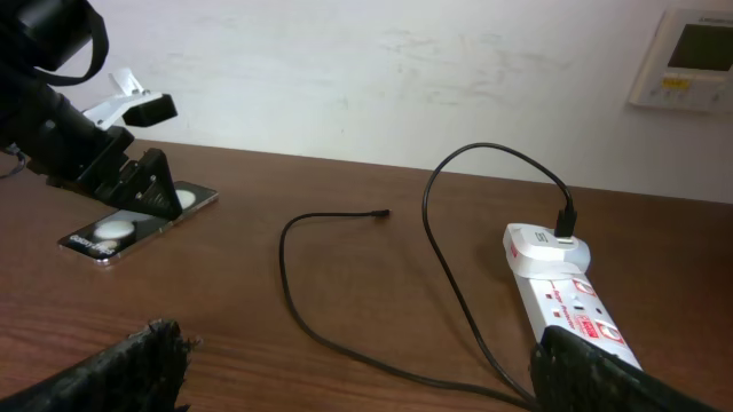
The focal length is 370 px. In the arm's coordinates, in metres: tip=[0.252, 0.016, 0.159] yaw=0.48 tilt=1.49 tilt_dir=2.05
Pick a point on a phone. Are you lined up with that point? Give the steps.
Phone: pixel (108, 238)
Going straight down, the gripper lands: below the image
Offset right in the image ≈ -0.266 m
Offset up in the image ≈ 0.258 m
Image right, in the arm's axes = (cos(yaw), sin(yaw)) = (cos(0.48), sin(0.48)) = (0.887, 0.462)
Image up, in the arm's axes = (-sin(yaw), cos(yaw)) = (-0.462, 0.887)
Move = offset right × image right + offset up × image up = -0.266 × (0.887, 0.462) + 0.258 × (-0.462, 0.887) = (-0.355, 0.106) m
Goal = tip + move = (0.252, 0.016) + (-0.355, 0.106) = (-0.103, 0.122) m
Length of the move = √((-0.355)² + 0.106²) = 0.370 m
Lined up (within 0.02 m)? 0.370 ≥ 0.02, so no
